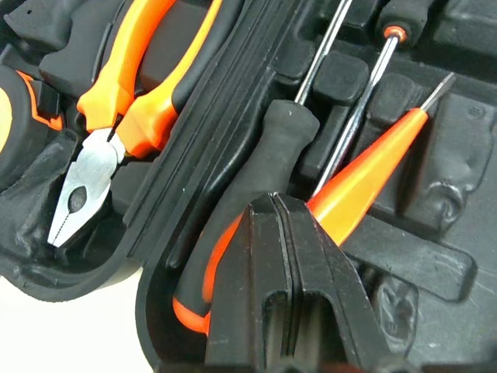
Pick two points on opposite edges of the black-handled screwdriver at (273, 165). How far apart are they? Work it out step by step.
Real span ≈ 1.6 cm
Edge pixels: (251, 154), (290, 175)
Apparent span = sqrt((290 - 251)^2 + (175 - 154)^2) = 44 px
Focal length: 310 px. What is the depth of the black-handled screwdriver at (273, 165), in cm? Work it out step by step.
Distance = focal length * real span / apparent span = 310 * 1.6 / 44 = 11.3 cm
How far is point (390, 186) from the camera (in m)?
0.110
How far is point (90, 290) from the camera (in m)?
0.109
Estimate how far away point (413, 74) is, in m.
0.129
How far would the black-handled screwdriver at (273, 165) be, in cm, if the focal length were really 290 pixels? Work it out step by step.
Distance = focal length * real span / apparent span = 290 * 1.6 / 44 = 10.5 cm
